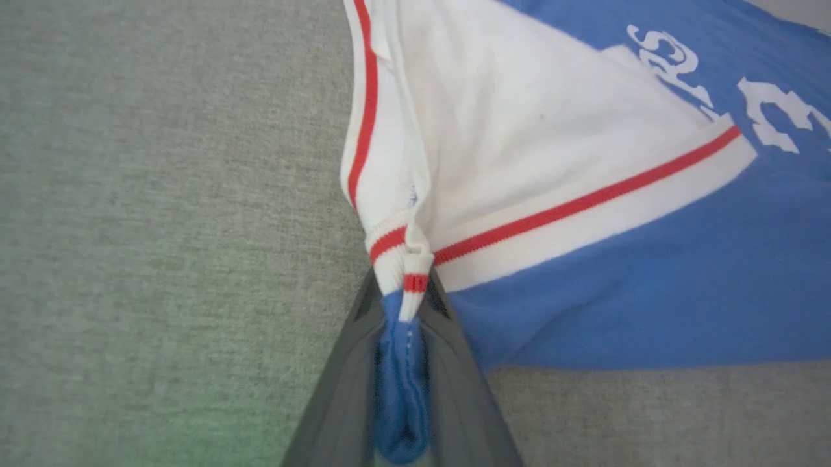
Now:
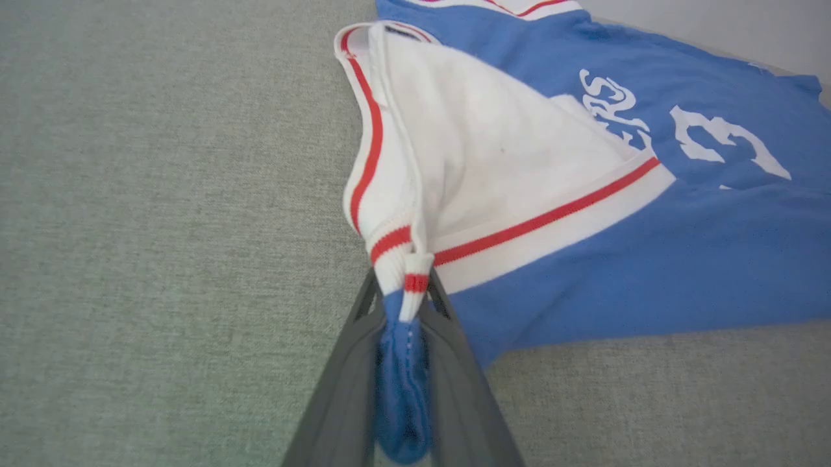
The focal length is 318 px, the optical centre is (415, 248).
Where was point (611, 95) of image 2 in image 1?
[671, 53]
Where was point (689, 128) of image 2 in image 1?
[762, 104]
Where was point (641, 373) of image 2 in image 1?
[690, 429]
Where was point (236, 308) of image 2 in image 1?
[158, 341]
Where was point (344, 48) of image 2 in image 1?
out of view
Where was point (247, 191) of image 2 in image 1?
[181, 171]
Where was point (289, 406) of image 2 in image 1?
out of view
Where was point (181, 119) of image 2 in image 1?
[103, 65]
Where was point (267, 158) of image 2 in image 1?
[212, 123]
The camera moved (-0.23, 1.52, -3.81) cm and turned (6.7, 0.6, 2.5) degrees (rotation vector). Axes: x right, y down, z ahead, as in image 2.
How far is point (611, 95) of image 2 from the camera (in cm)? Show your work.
Match in image 1: (671, 53)
Lens distortion: too large to triangulate
Depth by eye ≈ 21.0 cm
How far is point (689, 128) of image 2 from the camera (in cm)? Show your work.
Match in image 1: (762, 104)
Lens distortion: too large to triangulate
Depth by eye ≈ 20.4 cm
